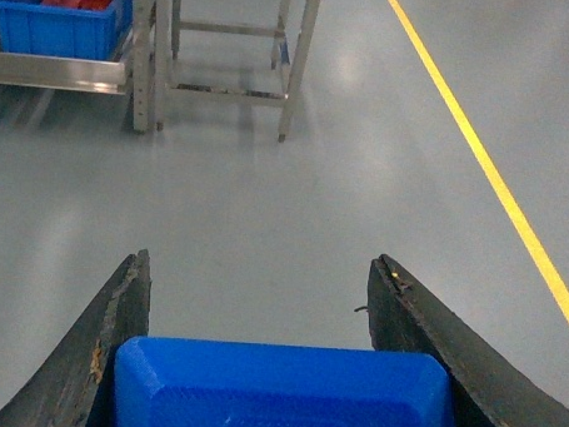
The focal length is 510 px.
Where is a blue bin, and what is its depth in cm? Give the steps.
Location: (188, 396)
Endpoints: (115, 395), (449, 395)
Apparent size = 449 − 115 = 334 px
Real size ≈ 4.3 cm
Distance = focal length × real size / apparent size = 510 × 4.3 / 334 = 6.6 cm
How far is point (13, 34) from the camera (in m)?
1.527
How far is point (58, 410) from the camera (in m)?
0.061
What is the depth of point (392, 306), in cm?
8.2
